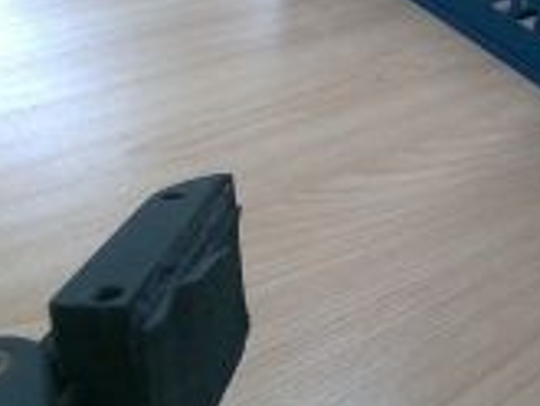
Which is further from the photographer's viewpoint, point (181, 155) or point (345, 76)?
point (345, 76)

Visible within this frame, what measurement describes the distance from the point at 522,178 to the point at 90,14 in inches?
8.87

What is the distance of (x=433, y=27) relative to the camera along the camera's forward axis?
0.39m

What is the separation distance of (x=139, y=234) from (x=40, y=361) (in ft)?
0.06

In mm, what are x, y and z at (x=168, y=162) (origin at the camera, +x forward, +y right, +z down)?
(295, -38, -16)

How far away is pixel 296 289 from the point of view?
0.25 metres

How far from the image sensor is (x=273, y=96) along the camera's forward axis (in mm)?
334

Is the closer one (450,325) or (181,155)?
(450,325)

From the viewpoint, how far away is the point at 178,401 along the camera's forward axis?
0.276 feet

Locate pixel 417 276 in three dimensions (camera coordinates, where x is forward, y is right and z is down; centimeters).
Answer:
(25.2, 5.3, 2.7)

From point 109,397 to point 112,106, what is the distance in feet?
0.84

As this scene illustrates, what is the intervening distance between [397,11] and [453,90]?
8.1 cm

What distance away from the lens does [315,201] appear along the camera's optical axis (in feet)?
0.92

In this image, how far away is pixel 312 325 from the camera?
235mm

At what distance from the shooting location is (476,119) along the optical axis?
1.078 ft

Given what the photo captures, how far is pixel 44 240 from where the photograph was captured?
0.858 ft

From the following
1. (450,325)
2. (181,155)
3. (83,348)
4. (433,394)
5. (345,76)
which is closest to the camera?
(83,348)

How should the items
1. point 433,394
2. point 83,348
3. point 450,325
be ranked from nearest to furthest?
point 83,348
point 433,394
point 450,325

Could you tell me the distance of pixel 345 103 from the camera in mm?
333

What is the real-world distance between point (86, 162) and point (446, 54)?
0.632 feet

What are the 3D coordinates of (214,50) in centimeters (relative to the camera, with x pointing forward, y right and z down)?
(35.9, -2.5, -7.3)

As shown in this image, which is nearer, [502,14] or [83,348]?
[83,348]

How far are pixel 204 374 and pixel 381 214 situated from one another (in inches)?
7.57
